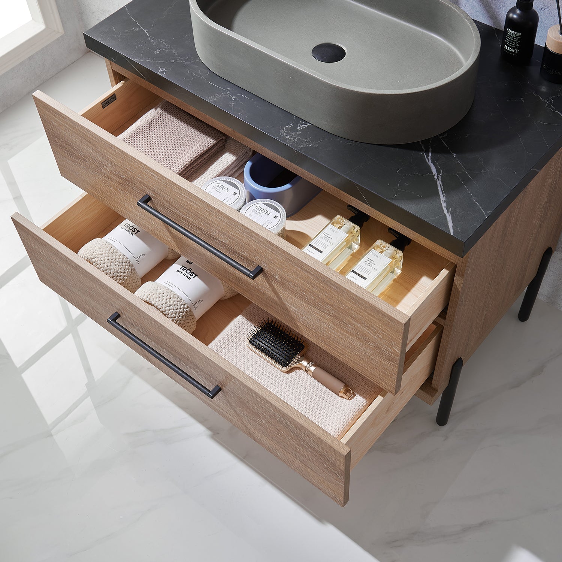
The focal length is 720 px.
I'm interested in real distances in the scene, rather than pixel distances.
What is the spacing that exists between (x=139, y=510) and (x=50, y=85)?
149 centimetres

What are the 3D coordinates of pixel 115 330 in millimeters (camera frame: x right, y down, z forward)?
(-333, 99, 1455)

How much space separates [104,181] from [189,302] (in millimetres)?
274

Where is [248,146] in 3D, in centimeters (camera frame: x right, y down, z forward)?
(-6, -25, 132)

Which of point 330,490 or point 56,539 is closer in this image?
point 330,490

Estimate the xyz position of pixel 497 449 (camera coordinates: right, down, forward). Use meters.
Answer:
(0.48, 0.37, 1.60)

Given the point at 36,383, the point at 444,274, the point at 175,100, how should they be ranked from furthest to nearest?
the point at 36,383
the point at 175,100
the point at 444,274

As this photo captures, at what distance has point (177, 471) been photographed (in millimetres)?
1601

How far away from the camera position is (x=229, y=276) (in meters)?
1.26

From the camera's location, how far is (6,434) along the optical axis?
5.47 ft

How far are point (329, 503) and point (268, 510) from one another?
132mm

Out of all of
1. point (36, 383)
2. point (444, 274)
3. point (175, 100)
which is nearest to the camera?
point (444, 274)

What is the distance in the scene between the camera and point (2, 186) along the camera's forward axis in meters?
2.13

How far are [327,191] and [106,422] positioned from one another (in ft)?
2.58

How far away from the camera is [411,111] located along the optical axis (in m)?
1.12

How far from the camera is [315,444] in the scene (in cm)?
115

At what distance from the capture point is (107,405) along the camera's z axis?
170cm

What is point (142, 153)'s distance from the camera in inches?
47.1

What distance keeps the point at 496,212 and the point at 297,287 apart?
0.32m

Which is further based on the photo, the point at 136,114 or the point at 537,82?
the point at 136,114

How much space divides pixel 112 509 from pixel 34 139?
123 centimetres

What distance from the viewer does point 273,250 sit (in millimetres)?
1084
